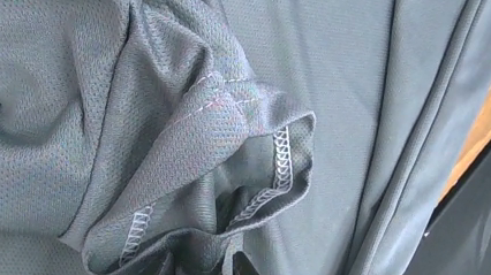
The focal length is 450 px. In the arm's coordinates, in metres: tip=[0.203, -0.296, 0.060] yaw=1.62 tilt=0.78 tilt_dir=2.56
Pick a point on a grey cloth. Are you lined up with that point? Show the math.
Grey cloth: pixel (136, 100)
Where the gripper would land if lowered straight down: (198, 259)
Gap right in the image ≈ -0.015 m
Gap up in the image ≈ 0.052 m
Image right, in the arm's axes = (cos(yaw), sin(yaw)) = (cos(1.62), sin(1.62)) = (-0.049, 0.999)
Image up, in the arm's axes = (-sin(yaw), cos(yaw)) = (-0.999, -0.049)
Move = gap right · image right + gap up · image up = -0.015 · (-0.049, 0.999) + 0.052 · (-0.999, -0.049) = (-0.051, -0.018) m
Goal = tip + move = (0.203, -0.296) + (-0.051, -0.018) = (0.152, -0.314) m
Length of the move = √((-0.051)² + (-0.018)²) = 0.054 m
Lined up (within 0.02 m)? 0.054 ≥ 0.02, so no
